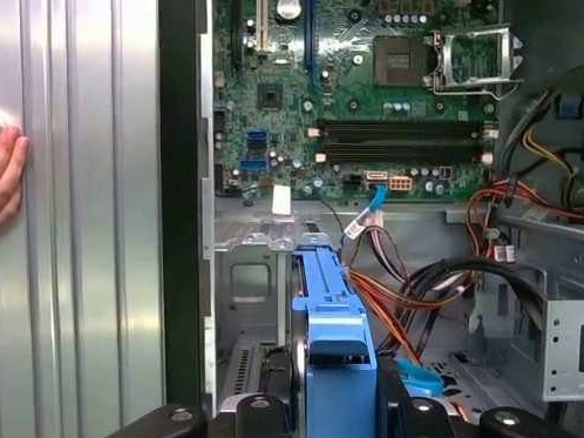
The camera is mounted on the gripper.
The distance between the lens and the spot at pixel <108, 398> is 17 in.
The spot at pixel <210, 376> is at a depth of 10 in.
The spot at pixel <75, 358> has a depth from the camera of 17 in.
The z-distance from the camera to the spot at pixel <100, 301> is 17 in.
